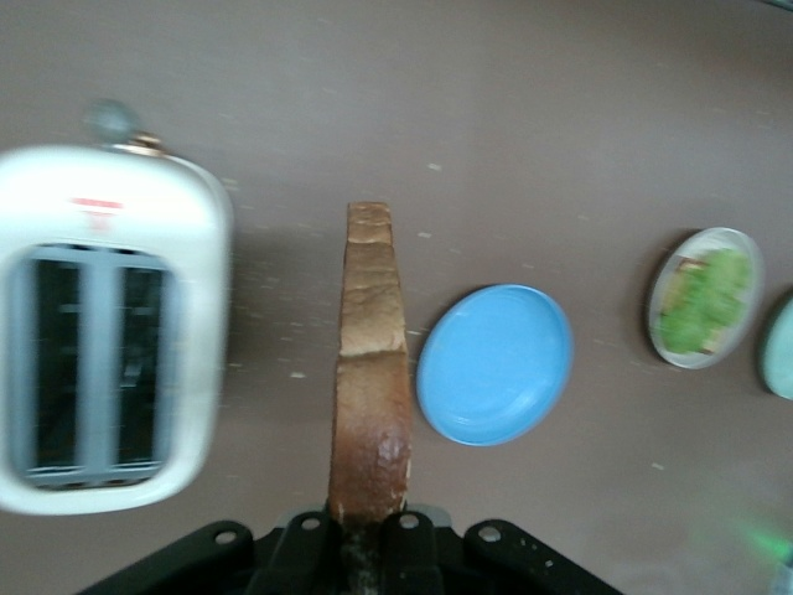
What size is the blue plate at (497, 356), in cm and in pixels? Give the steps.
Actual size: about 19.7 cm
Edge pixels: (456, 440), (532, 289)
Apparent size = sqrt((532 - 456)^2 + (440 - 289)^2) = 169 px
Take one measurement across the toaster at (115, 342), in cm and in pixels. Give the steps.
Actual size: about 22.2 cm
Edge pixels: (115, 144), (115, 508)
Apparent size = 508 - 144 = 364 px
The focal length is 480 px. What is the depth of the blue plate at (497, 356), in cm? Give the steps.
Depth = focal length * actual size / apparent size = 480 * 19.7 / 169 = 56.0 cm
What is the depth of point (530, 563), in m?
0.099
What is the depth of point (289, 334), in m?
0.478
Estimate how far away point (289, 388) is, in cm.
49.3
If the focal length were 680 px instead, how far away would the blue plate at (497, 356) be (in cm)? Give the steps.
Depth = focal length * actual size / apparent size = 680 * 19.7 / 169 = 79.3 cm
